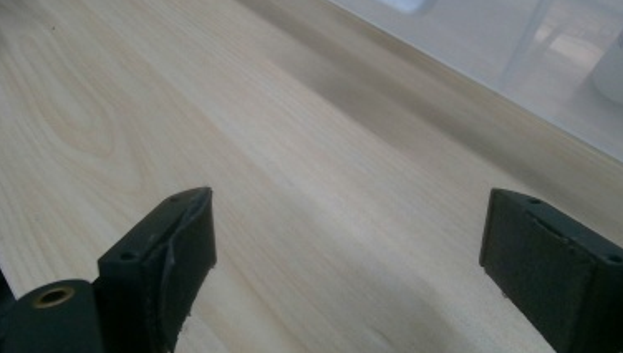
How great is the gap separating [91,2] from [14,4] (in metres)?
0.056

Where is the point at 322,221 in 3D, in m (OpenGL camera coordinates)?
(0.004, -0.018, -0.148)

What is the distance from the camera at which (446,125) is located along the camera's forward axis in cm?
16.6

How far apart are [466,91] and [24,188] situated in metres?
0.216

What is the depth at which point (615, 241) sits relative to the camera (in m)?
0.134

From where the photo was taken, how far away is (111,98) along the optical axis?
0.194 meters

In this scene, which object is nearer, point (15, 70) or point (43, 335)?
point (43, 335)

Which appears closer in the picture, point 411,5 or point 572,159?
point 411,5

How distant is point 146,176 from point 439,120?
0.139m

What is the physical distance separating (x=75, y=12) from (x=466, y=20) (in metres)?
0.242

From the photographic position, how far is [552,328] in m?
0.072

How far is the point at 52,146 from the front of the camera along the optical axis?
18.1 centimetres

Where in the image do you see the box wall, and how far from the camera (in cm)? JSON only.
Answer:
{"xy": [496, 52], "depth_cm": 18.5}

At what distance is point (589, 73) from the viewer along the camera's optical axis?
0.568 feet

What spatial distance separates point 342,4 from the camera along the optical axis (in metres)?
0.214

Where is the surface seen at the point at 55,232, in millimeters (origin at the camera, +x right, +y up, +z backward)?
(-112, -25, -157)

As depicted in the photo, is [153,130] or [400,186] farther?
[153,130]

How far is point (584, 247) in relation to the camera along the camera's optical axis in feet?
0.218
